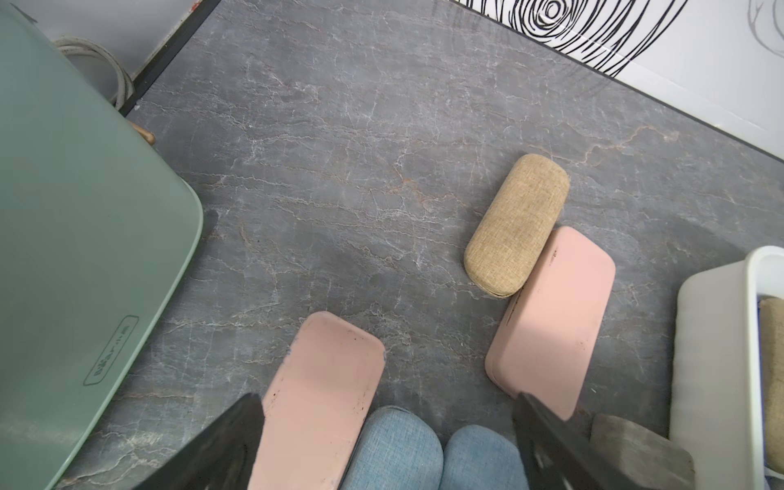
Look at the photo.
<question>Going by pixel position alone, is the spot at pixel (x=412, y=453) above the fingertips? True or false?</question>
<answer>False.</answer>
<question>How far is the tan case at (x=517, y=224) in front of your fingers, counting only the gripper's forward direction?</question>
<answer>~177 millimetres.</answer>
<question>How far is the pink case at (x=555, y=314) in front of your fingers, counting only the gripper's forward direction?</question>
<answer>~128 millimetres.</answer>
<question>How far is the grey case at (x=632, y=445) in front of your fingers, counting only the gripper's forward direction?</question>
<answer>~65 millimetres.</answer>
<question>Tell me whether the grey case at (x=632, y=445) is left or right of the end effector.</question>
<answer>Right.</answer>
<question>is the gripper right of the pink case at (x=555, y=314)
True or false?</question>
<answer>False.</answer>
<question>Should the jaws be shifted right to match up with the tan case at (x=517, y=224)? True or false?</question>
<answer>True.</answer>
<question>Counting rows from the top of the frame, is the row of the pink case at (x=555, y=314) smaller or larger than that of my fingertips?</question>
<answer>Smaller.</answer>
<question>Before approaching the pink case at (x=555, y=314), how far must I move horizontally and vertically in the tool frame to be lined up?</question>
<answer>Right 146 millimetres, down 70 millimetres.</answer>
